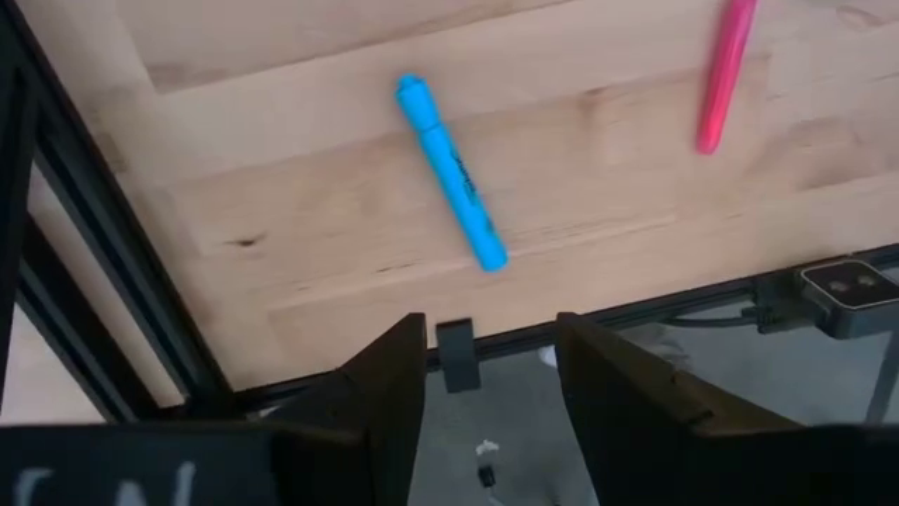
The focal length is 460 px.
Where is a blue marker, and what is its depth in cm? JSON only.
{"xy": [413, 93], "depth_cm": 23.5}
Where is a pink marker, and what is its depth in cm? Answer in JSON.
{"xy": [732, 28], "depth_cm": 24.4}
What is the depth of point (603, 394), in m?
0.080
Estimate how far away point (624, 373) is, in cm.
7.3
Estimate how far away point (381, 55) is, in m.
0.240
